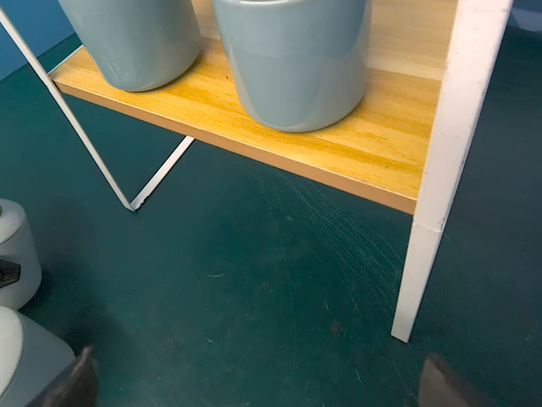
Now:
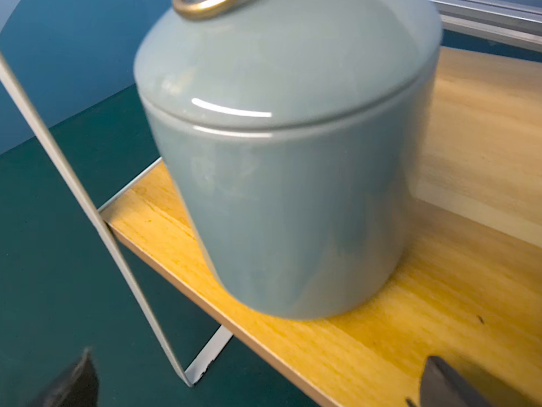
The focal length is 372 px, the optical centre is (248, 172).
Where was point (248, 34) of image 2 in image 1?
out of view
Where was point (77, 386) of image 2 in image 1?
on the gripper
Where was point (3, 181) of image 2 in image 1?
out of view
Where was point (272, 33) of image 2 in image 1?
out of view
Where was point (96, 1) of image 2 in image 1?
out of view
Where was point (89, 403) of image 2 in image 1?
on the gripper
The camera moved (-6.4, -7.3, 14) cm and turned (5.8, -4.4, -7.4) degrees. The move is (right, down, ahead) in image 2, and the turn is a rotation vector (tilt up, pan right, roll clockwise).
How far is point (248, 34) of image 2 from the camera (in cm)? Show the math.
Same point in image 1: out of view, so can't triangulate
Estimated depth ≈ 8.1 cm
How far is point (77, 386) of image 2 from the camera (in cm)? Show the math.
Same point in image 1: it moves with the camera, so can't triangulate
Estimated depth ≈ 8.6 cm
